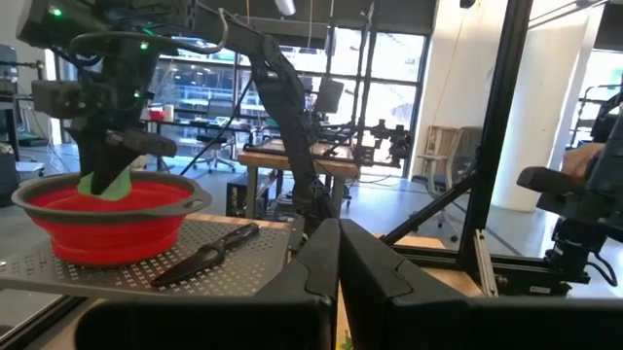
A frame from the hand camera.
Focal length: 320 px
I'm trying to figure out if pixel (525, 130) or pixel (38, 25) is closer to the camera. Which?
Between pixel (38, 25) and pixel (525, 130), the nearer to the camera turns out to be pixel (38, 25).
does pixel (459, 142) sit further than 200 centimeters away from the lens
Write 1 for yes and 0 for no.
1
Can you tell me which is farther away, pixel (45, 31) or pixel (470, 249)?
Of pixel (45, 31) and pixel (470, 249), the one farther from the camera is pixel (470, 249).
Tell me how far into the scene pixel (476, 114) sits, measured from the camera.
The distance from the camera to pixel (476, 114) is 400.5 centimeters.
